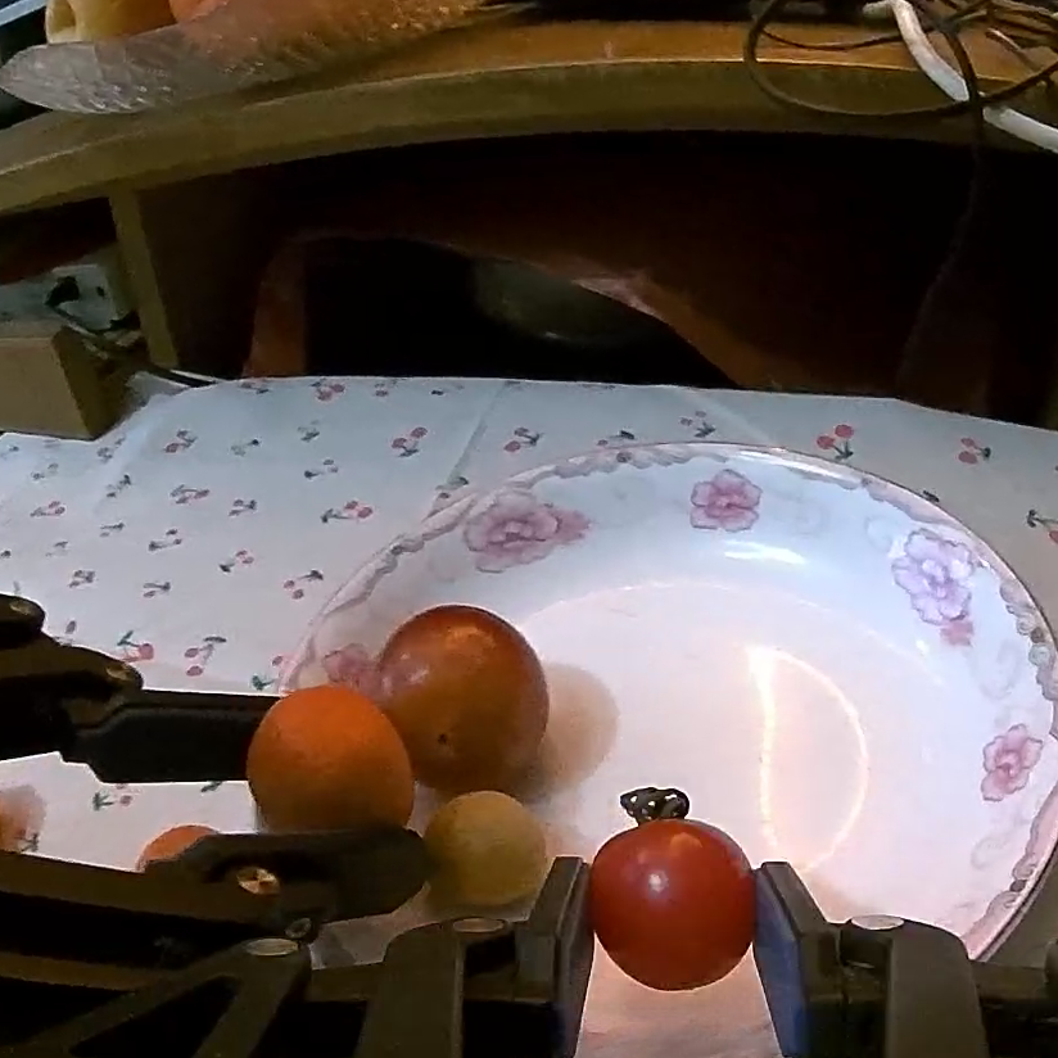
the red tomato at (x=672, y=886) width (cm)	3
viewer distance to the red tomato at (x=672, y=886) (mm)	138
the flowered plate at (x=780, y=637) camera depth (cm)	25
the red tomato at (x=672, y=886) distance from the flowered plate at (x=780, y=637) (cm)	12
